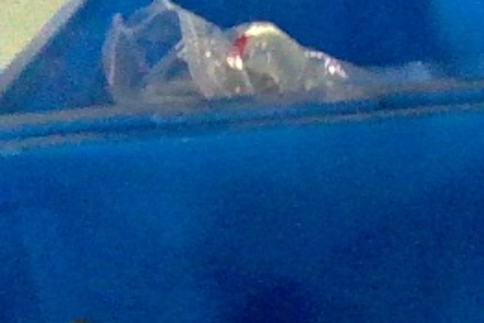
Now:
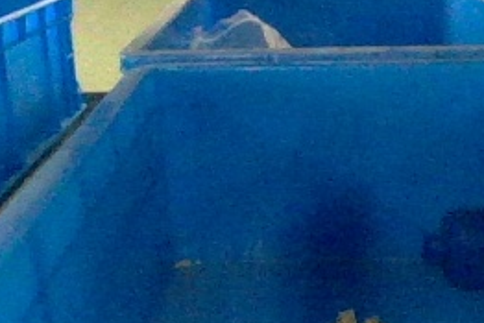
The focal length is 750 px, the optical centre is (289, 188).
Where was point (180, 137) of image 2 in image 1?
[42, 236]
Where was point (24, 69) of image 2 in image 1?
out of view
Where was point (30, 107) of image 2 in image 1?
out of view
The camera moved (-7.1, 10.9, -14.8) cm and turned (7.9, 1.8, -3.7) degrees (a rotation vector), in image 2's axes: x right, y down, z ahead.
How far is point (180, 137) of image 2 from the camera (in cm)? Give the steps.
Match in image 1: (42, 236)
Lens distortion: small
Corrected for the turn = (42, 236) rotated by (-7.9, -1.8, 3.7) degrees = (5, 325)
Disparity in y = 325 - 137 = 188 px
Pixels from centre = 325 - 188 = 137 px
Depth = (focal length · move down - pixels from centre · move ahead) / disparity = (750 · 10.9 - 137 · (-14.8)) / 188 = (8175 - (-2027.6)) / 188 = 10202.6 / 188 = 54.3 cm
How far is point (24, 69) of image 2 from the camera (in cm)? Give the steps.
Match in image 1: out of view, so can't triangulate
Estimated depth ≈ 80.8 cm
